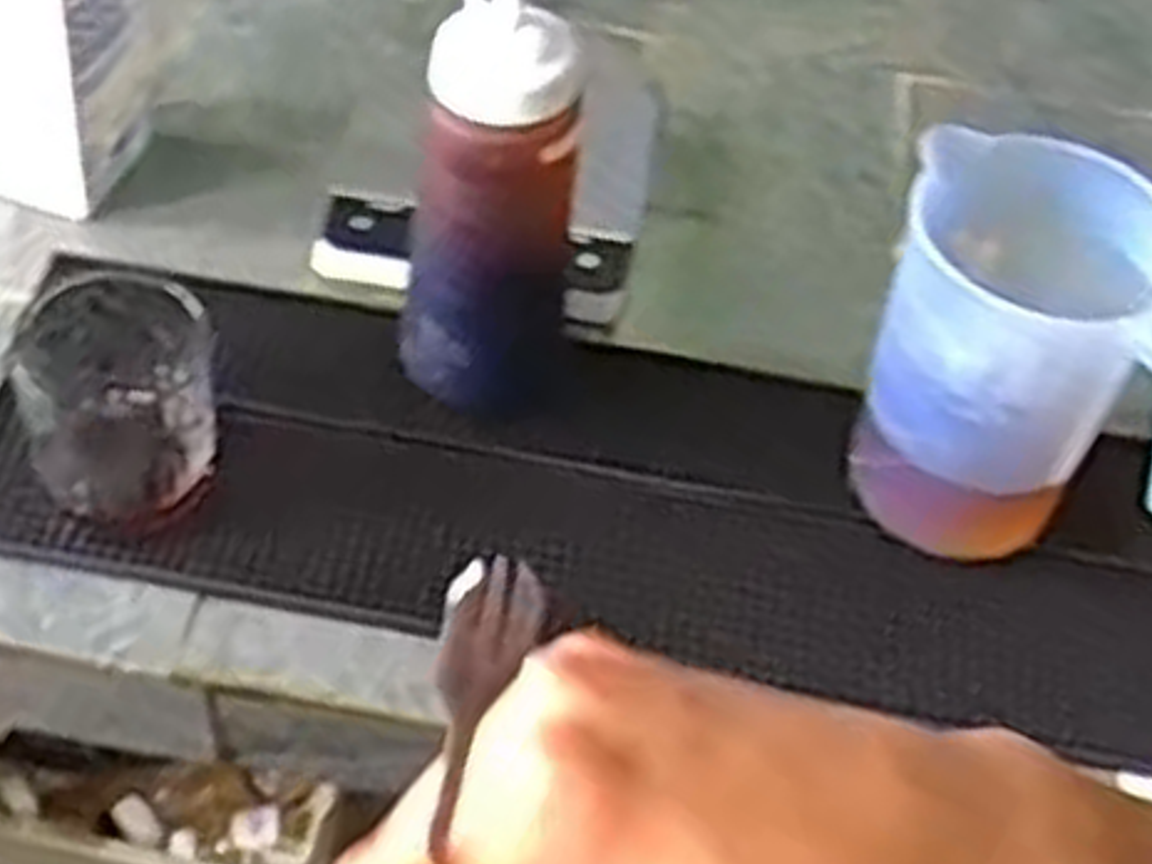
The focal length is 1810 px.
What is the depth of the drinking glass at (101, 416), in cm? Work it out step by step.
Endpoints: (112, 269), (112, 531)
Actual span ~ 11.8 cm
Span in the image = 531 - 269 = 262 px
Depth = focal length * actual span / span in the image = 1810 * 11.8 / 262 = 81.5 cm
